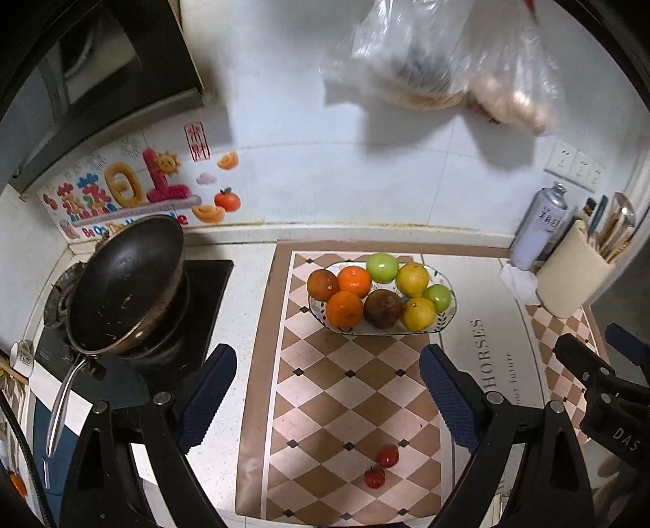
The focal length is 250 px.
1. Is the distance from the camera to the point at (330, 324) smaller than the distance from the camera to the point at (356, 264)? Return a boolean.
True
2. please estimate depth for the point at (414, 102)
28.9cm
3. need distance the point at (116, 228) to the point at (414, 102)
79.8cm
4. Along the viewing direction, how far away is the point at (116, 228)?
52.9cm
